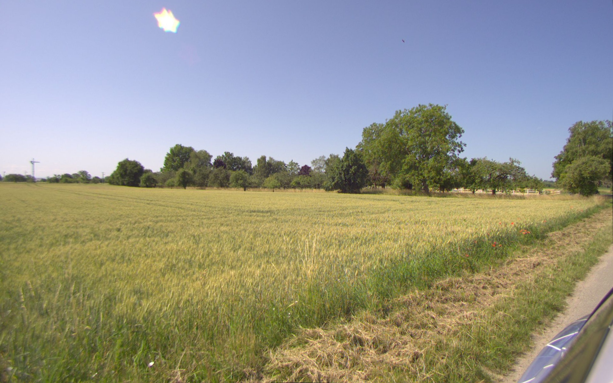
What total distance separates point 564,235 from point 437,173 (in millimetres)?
39196

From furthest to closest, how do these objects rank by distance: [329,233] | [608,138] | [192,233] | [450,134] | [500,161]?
1. [608,138]
2. [450,134]
3. [500,161]
4. [192,233]
5. [329,233]

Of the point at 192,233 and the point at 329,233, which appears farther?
the point at 192,233

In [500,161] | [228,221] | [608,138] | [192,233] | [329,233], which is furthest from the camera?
[608,138]

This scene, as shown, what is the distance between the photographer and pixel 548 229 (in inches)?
437

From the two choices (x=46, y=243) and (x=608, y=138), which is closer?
(x=46, y=243)

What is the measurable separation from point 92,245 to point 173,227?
10.7ft

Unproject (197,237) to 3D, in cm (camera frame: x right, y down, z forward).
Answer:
(-273, 125, 823)

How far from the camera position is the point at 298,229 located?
8550mm

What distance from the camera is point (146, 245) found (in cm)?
700

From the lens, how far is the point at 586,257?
6689mm

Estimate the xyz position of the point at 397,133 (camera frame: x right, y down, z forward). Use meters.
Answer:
(15.40, -8.48, 51.18)

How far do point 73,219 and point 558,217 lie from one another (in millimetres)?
19402

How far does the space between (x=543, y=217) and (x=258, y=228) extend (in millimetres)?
10842

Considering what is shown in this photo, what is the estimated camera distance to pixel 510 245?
309 inches

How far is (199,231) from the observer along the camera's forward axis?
29.0 feet

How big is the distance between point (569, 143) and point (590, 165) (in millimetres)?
33016

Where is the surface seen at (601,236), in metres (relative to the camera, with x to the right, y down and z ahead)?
(9.23, 1.46, 9.79)

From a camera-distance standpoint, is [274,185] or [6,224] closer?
[6,224]

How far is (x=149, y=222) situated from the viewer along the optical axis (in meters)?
10.8

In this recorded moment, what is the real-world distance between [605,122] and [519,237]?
75327mm

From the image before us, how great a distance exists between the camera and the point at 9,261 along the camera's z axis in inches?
259

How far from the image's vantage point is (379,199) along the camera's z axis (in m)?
30.7
